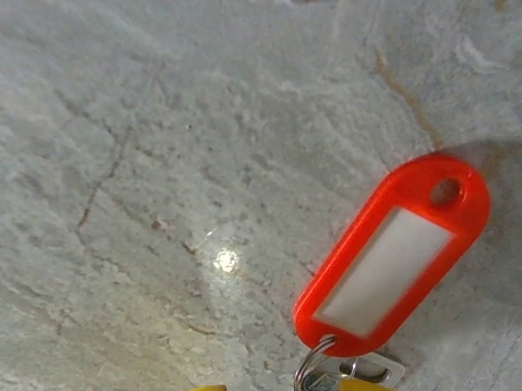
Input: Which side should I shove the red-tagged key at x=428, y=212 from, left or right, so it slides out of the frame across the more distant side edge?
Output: right
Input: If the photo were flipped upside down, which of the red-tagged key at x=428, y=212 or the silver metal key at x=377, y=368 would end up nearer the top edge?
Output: the silver metal key
